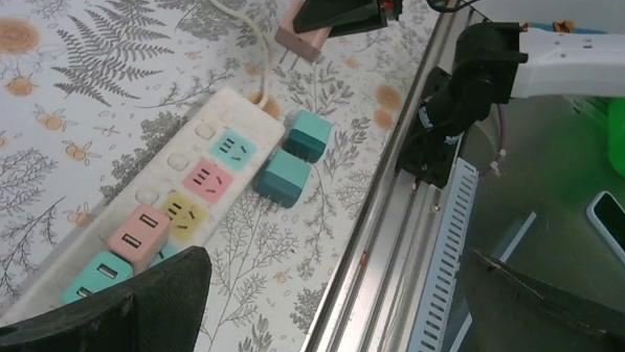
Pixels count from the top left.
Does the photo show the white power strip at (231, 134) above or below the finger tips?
Above.
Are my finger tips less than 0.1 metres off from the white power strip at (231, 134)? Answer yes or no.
No.
